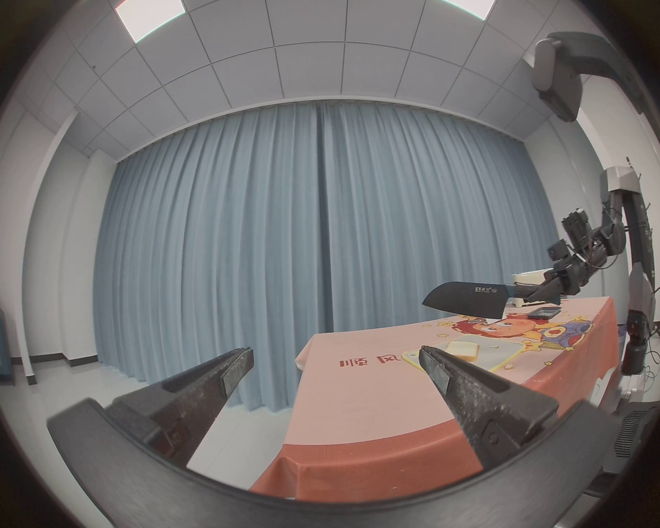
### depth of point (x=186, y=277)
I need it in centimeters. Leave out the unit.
120.5

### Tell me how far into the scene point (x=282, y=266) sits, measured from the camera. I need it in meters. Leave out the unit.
1.235

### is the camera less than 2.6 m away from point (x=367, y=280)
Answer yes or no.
Yes.

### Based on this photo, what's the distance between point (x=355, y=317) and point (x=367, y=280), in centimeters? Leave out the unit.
26.4

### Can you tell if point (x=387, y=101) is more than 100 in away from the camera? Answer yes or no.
No.

